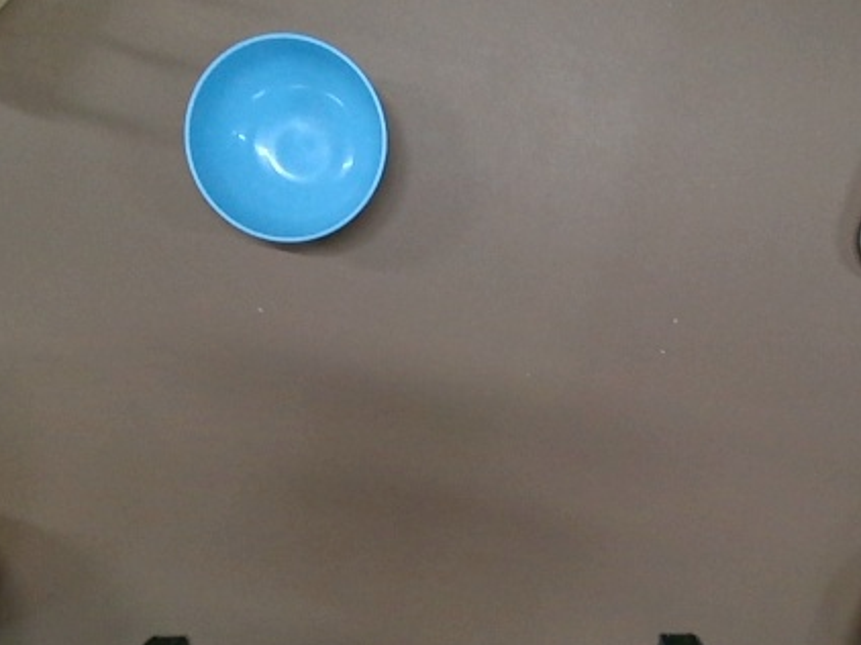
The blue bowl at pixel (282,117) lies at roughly 54.9 centimetres from the camera.
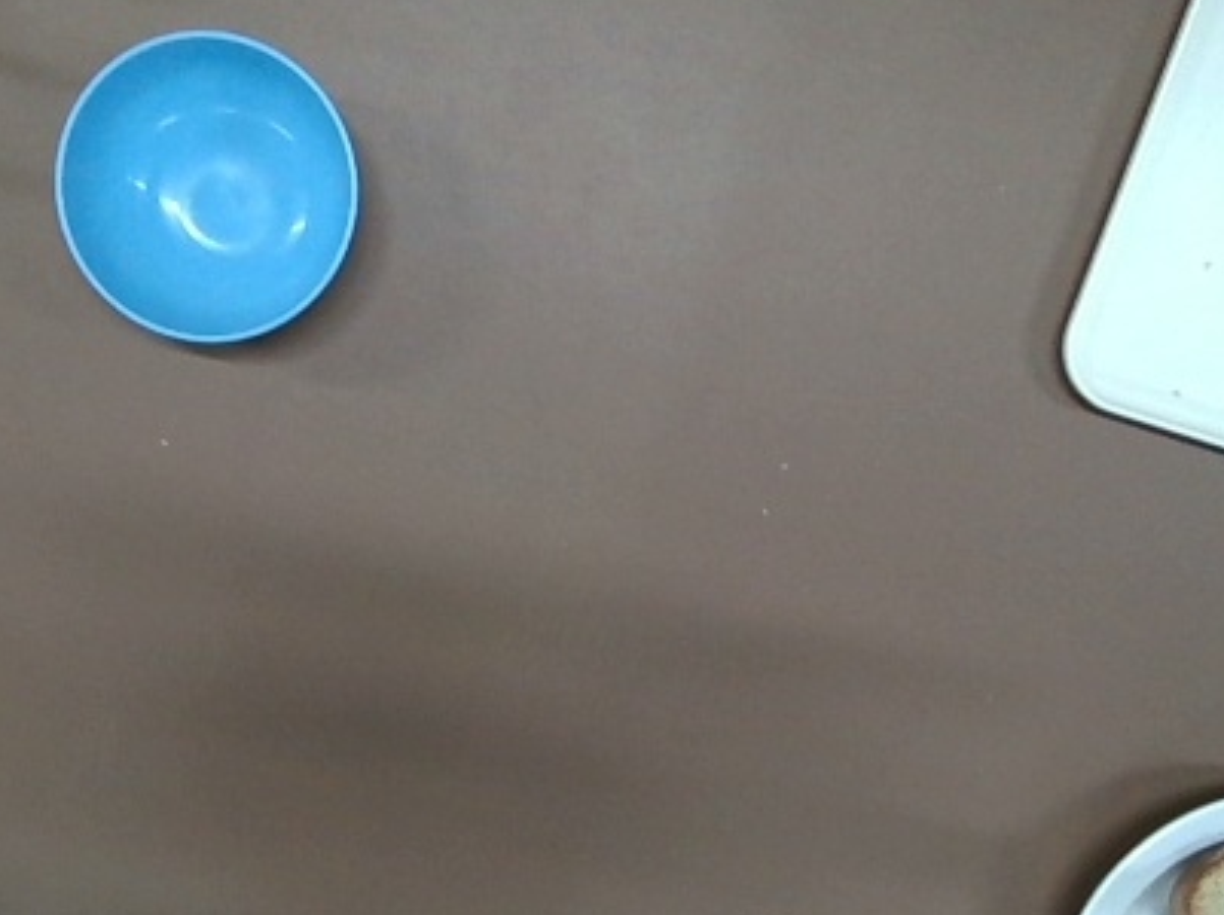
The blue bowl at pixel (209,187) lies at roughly 55.4 centimetres from the camera.
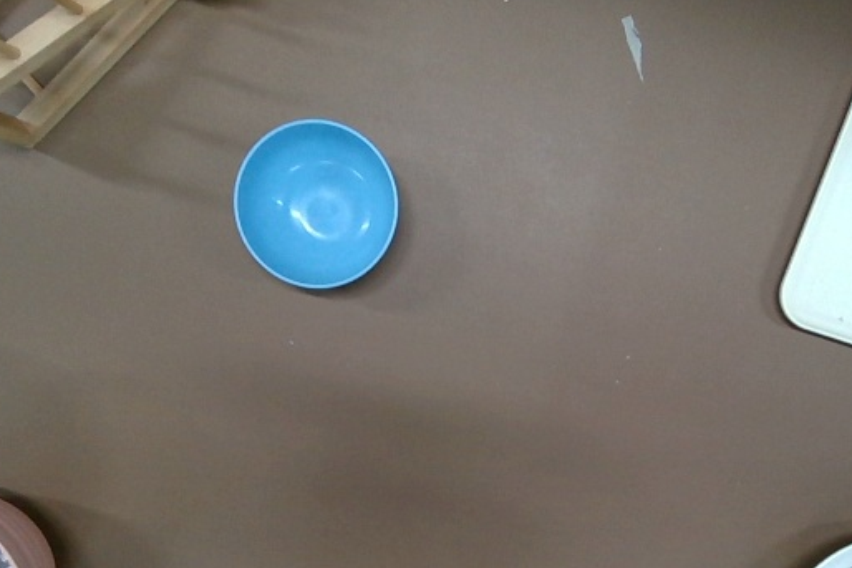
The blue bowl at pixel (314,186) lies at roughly 55.0 centimetres from the camera.
